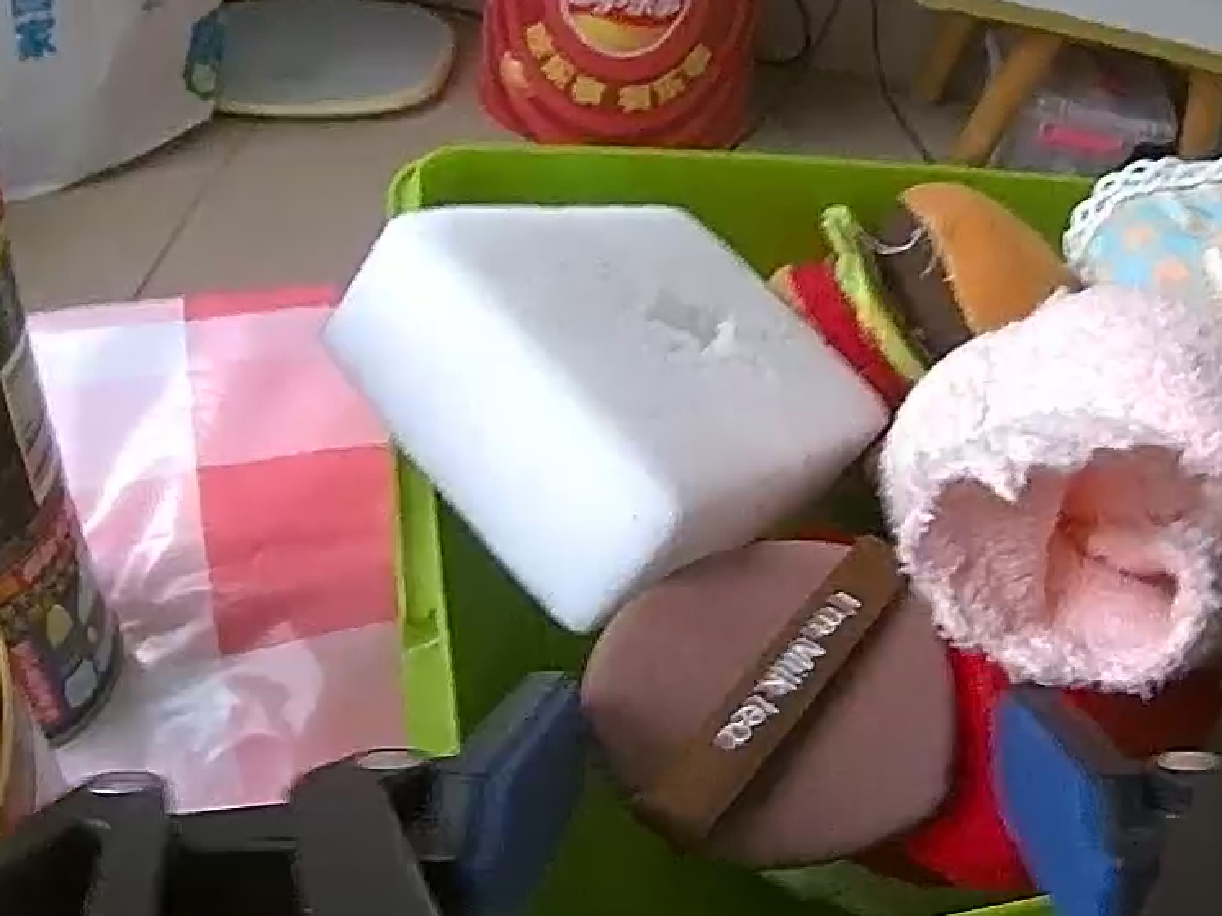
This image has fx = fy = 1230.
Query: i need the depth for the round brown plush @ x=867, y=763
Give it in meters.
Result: ~0.158 m
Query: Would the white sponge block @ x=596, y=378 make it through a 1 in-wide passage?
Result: no
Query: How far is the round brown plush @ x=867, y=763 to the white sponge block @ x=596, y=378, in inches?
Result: ~2.7 in
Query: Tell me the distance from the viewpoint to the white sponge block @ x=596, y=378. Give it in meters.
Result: ~0.182 m
